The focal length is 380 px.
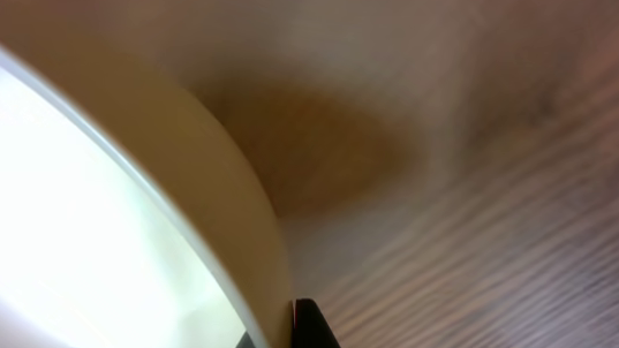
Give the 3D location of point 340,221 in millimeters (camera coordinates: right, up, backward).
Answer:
(20, -32, -250)

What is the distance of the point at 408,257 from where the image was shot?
0.243 meters

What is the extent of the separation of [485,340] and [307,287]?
11.9cm

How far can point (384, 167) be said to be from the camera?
236 millimetres

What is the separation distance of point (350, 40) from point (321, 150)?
0.069m

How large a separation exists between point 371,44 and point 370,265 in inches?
5.50

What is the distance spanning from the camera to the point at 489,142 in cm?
21.9

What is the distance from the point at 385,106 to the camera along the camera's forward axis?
229 millimetres

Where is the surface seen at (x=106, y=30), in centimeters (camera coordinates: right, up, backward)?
(-14.9, 10.5, -26.6)

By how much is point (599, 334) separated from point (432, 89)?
0.564ft

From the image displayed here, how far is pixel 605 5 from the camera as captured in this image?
0.195m

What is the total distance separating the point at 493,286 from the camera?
0.766ft

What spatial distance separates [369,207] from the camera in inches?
9.58

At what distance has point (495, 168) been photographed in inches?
8.69

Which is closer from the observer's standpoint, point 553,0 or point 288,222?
point 553,0

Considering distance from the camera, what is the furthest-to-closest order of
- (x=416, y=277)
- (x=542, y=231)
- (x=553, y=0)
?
(x=416, y=277)
(x=542, y=231)
(x=553, y=0)

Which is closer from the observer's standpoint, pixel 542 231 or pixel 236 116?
pixel 542 231

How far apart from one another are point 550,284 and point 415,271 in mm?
75

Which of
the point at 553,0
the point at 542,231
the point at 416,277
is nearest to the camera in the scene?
the point at 553,0

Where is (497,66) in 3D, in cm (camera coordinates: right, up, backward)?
(10.2, 5.8, -21.1)

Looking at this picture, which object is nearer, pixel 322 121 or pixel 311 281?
pixel 322 121

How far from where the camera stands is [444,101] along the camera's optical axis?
221 mm

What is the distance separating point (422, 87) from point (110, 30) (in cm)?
22.2
